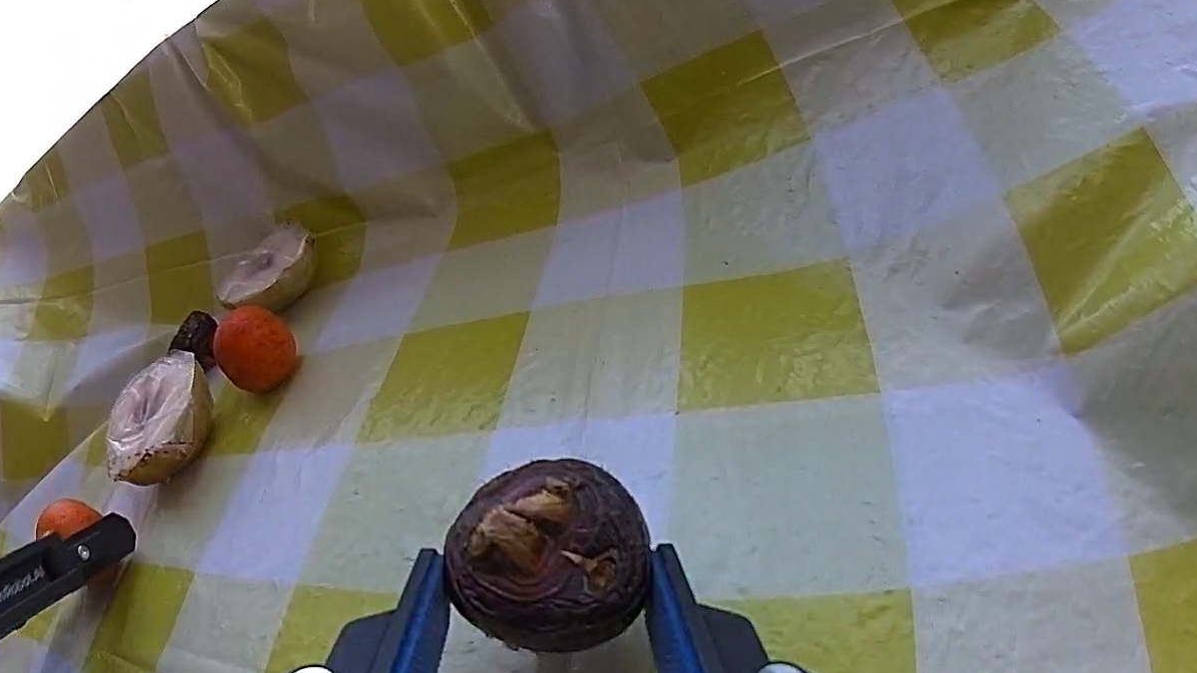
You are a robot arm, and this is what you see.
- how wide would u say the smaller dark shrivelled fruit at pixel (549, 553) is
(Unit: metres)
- 0.039 meters.
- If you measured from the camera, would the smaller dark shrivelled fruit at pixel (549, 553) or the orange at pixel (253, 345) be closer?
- The smaller dark shrivelled fruit.
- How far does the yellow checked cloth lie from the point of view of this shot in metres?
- 0.179 meters.
